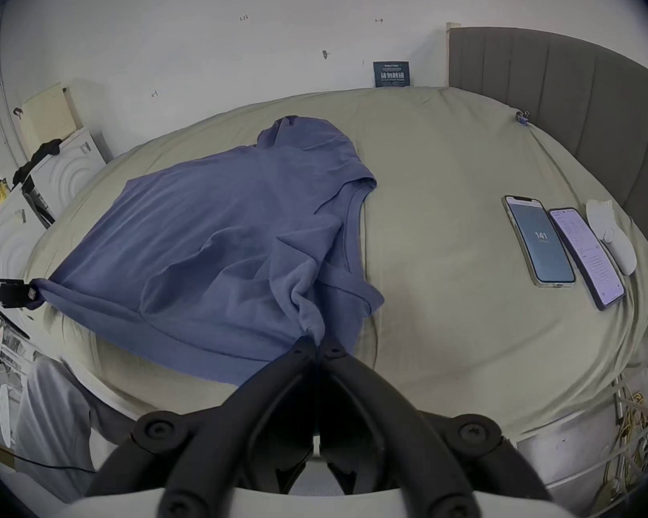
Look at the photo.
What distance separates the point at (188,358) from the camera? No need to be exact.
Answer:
~0.17 m.
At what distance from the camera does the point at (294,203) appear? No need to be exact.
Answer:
~0.28 m.
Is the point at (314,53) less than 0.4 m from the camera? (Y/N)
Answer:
N.
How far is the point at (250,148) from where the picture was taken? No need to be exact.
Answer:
~0.42 m.
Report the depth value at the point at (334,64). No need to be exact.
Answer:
~0.82 m.
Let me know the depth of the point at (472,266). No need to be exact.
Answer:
~0.20 m.
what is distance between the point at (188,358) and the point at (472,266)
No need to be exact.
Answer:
~0.29 m.
